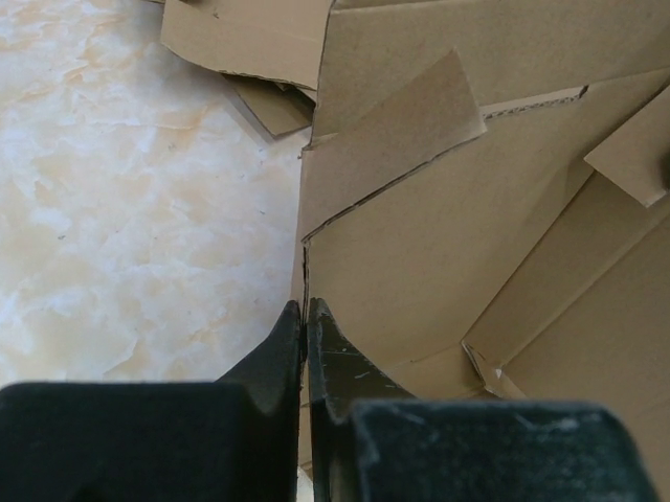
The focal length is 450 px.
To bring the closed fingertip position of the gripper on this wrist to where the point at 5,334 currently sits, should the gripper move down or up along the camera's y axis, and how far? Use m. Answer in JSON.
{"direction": "down", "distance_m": 0.027}

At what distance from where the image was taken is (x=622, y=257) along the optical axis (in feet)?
0.631

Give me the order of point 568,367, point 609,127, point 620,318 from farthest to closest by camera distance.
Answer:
point 568,367 > point 620,318 > point 609,127

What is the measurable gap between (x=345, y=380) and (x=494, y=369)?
22.1 cm

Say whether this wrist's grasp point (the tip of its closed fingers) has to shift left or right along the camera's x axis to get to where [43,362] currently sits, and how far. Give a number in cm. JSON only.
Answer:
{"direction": "left", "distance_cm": 15.2}

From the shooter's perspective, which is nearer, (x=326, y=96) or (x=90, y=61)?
(x=326, y=96)

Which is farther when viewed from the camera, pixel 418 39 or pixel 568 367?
pixel 568 367

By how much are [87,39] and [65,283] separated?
0.215 meters

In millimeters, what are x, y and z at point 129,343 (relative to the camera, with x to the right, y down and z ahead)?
(-120, 54, 255)

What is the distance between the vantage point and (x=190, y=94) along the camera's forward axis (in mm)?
353

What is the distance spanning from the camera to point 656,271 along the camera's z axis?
7.23 inches

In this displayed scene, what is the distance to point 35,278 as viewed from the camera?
0.840ft

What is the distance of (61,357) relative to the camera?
24.2 centimetres

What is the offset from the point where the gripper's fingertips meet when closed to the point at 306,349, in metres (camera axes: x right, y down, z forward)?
(0.002, 0.004, -0.043)

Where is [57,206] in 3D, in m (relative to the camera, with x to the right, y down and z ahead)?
(-0.180, -0.029, 0.280)

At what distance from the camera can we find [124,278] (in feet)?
0.891

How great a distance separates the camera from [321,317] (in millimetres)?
125

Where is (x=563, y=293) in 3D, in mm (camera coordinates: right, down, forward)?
(108, 20, 221)

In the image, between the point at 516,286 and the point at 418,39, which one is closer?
the point at 418,39

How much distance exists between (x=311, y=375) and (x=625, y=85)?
0.135 metres

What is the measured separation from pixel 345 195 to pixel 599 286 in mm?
153

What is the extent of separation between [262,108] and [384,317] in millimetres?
211

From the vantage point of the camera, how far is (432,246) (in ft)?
0.568

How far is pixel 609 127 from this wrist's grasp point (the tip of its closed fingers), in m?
0.122

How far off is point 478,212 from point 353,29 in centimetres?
9.8

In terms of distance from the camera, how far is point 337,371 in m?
0.087

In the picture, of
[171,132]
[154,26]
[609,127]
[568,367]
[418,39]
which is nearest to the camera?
[418,39]
